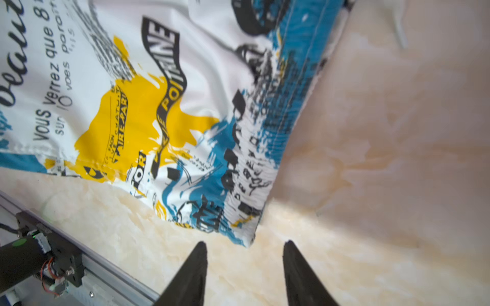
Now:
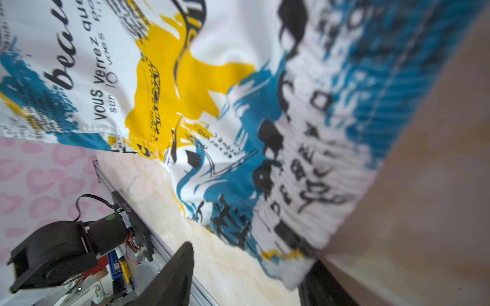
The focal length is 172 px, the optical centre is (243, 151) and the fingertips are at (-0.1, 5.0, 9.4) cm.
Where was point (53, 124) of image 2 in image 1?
out of view
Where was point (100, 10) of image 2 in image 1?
[72, 45]
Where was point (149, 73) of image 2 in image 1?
[116, 102]
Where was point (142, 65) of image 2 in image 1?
[109, 95]
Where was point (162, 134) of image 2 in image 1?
[125, 155]
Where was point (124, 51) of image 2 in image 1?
[92, 81]
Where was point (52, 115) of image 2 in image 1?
out of view
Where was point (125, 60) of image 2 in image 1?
[90, 88]
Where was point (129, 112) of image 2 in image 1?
[80, 135]
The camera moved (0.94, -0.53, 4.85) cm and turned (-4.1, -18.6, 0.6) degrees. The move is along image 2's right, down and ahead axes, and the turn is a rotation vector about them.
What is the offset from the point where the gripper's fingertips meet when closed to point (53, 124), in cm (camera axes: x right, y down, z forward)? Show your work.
Same point in image 1: out of view, so can't triangulate
Depth: about 16.7 cm
Right of the camera: about -18.6 cm
Down from the camera: about -2.5 cm
Offset = (right, down, depth) - fingertips = (-18.6, -2.5, 16.7) - (-0.1, 5.0, 9.4) = (-18.5, -7.5, 7.3) cm
If I closed now, would that point be between the fingertips? no
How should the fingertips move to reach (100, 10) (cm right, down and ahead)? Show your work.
Same point in image 1: (72, 45)
Lens distortion: small
Without the rotation = (72, 45) rotated by (4.1, 18.6, -0.6) degrees = (153, 54)
Disparity in x = 153 - 100 = 53 px
Pixels from centre = 153 - 243 = -90 px
Depth = (focal length * move right - pixels from centre * move ahead) / disparity = (172 * 0.94 - (-90) * 4.85) / 53 = (161.68 - (-436.5)) / 53 = 598.18 / 53 = 11.3 cm
Right of the camera: about -9.5 cm
Down from the camera: about -8.8 cm
Offset = (right, down, depth) - fingertips = (-9.5, -8.8, 11.3) - (-0.1, 5.0, 9.4) = (-9.4, -13.8, 1.9) cm
If I closed now, would that point be between the fingertips? no
